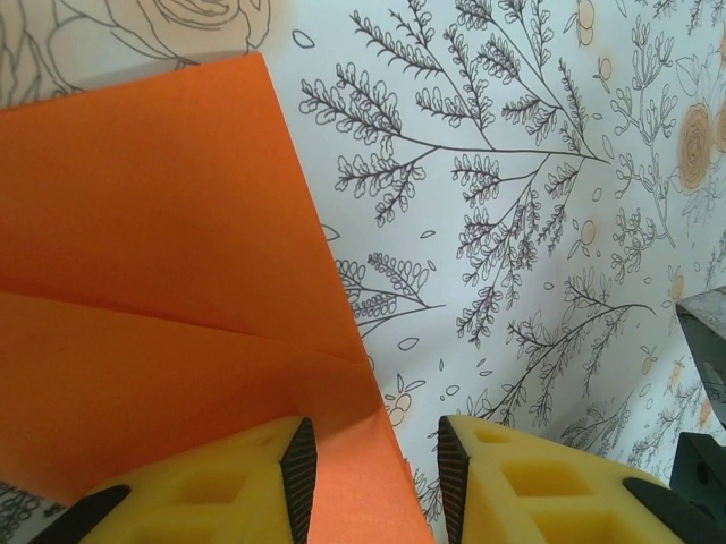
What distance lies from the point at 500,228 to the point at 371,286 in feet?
0.15

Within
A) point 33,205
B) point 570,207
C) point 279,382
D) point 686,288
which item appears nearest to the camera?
point 33,205

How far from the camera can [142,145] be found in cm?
6.8

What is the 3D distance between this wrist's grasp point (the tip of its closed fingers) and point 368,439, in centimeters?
1.2

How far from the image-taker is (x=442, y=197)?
0.11m

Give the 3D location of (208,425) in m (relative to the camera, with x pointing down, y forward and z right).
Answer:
(0.028, 0.081, -0.029)

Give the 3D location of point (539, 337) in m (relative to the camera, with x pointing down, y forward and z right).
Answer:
(0.021, 0.145, 0.057)

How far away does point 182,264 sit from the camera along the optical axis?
74 millimetres

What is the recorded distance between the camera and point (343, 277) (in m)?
0.10

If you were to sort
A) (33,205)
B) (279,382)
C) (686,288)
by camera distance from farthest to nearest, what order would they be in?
(686,288) > (279,382) > (33,205)

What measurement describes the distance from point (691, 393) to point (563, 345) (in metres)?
0.15

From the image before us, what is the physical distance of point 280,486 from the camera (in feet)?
0.22

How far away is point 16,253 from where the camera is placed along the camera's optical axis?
61 millimetres

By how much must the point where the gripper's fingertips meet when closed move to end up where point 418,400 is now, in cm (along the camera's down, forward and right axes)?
(-0.1, 2.1, 1.1)

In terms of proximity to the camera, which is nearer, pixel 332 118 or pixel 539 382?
pixel 332 118

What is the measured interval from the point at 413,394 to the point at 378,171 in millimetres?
57

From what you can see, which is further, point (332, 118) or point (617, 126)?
point (617, 126)

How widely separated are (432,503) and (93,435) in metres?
0.09

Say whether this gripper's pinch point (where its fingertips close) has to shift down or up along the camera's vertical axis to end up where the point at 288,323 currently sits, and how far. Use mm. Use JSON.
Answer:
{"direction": "up", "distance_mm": 24}

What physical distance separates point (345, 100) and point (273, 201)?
0.03 meters

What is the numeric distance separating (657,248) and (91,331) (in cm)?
21.1

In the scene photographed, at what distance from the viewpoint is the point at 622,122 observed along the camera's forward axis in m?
0.16

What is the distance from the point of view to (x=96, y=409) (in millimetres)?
70

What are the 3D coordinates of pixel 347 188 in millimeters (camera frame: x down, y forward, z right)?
(-18, 93, -4)

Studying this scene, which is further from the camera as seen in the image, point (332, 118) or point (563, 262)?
point (563, 262)

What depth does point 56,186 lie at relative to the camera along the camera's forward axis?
0.06 m

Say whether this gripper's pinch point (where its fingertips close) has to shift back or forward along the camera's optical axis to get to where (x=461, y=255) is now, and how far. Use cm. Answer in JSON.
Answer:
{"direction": "forward", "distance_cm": 2.3}
